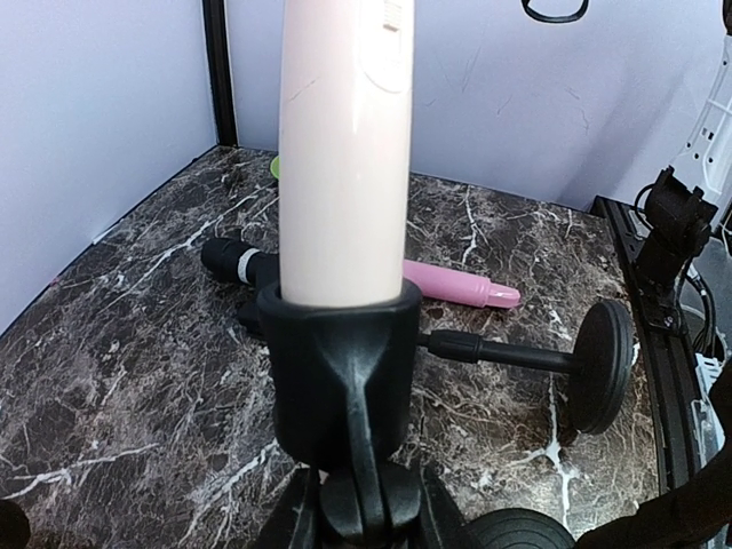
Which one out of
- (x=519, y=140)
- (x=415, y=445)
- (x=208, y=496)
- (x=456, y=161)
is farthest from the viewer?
(x=456, y=161)

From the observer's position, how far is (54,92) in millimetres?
361

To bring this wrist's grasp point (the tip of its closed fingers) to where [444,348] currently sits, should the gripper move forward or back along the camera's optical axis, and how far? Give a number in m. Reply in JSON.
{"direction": "forward", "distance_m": 0.209}

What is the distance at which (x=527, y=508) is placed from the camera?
9.46 inches

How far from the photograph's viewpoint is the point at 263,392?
31.8cm

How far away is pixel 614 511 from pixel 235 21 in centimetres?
87.6

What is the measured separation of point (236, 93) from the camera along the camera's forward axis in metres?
0.701

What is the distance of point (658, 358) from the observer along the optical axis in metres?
0.336

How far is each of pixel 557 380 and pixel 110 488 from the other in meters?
0.401

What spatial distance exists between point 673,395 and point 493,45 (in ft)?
1.755

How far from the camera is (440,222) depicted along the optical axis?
0.510 metres

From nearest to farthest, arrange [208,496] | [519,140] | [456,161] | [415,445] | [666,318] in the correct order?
1. [208,496]
2. [415,445]
3. [666,318]
4. [519,140]
5. [456,161]

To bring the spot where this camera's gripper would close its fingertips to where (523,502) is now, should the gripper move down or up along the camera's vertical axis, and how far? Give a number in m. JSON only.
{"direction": "down", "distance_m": 0.117}

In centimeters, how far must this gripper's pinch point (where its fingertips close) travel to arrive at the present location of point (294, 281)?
5.5

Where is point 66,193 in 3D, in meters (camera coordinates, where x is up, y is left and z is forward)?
(0.114, 0.400, 0.432)

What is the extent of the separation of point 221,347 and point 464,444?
234mm

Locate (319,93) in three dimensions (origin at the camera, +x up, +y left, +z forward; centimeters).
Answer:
(4.1, 0.8, 8.1)

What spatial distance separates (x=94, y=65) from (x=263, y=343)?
17.90 inches

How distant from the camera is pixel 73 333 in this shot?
35.1 centimetres

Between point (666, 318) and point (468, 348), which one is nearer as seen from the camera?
point (468, 348)

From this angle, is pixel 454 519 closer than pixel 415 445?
Yes

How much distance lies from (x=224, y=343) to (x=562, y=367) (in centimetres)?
29.9

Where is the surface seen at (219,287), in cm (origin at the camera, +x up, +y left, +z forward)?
(-1.2, 15.0, 41.0)

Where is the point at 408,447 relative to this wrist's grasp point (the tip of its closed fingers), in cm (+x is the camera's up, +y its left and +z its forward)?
(-7.9, -3.8, 19.1)

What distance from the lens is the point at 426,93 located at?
59.3 centimetres

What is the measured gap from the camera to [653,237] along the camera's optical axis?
0.394 metres

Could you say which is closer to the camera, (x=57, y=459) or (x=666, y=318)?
(x=57, y=459)
